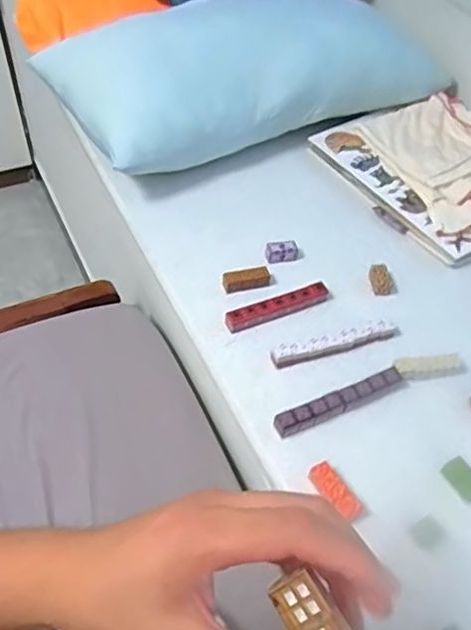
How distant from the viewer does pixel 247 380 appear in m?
0.718

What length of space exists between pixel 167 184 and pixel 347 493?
1.907 ft

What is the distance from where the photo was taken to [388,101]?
107.1cm

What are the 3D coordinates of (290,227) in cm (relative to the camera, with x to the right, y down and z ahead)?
(8.3, -13.1, 88.2)

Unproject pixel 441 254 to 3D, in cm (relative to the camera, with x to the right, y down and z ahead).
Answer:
(30.5, -8.9, 86.9)

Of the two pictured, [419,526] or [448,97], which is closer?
[419,526]

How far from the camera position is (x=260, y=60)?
974mm

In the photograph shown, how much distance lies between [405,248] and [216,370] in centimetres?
35.7

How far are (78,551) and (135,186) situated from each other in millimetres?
722

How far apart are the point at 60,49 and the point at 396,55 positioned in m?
0.603

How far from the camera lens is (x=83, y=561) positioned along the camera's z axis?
282 millimetres

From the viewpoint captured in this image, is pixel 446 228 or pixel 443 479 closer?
pixel 443 479

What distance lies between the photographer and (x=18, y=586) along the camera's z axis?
0.955ft

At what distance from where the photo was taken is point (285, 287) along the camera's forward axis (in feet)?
2.702

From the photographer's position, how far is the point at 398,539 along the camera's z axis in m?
0.581

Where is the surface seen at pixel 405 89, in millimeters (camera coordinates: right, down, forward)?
(308, -408, 1074)

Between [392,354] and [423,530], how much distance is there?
0.773 ft

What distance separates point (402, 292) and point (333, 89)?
411 millimetres

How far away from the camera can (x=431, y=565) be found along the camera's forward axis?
0.562 metres

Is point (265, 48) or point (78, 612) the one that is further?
point (265, 48)

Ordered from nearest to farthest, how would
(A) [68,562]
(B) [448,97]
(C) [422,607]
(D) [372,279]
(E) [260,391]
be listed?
(A) [68,562], (C) [422,607], (E) [260,391], (D) [372,279], (B) [448,97]

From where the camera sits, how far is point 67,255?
79.57 inches

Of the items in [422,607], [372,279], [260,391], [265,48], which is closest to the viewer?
[422,607]
